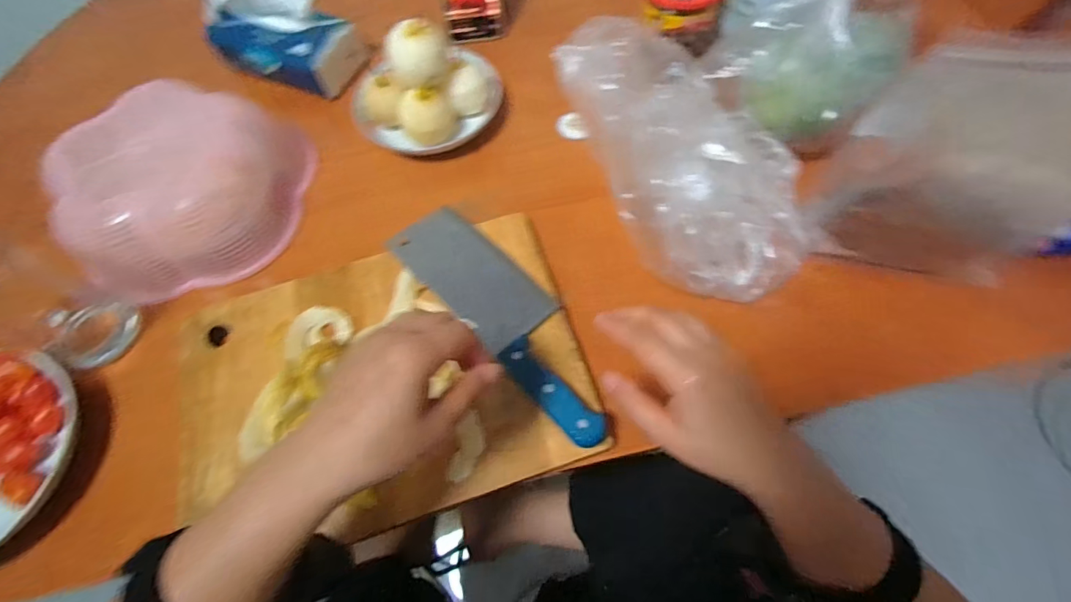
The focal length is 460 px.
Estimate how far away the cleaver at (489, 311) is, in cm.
42.5
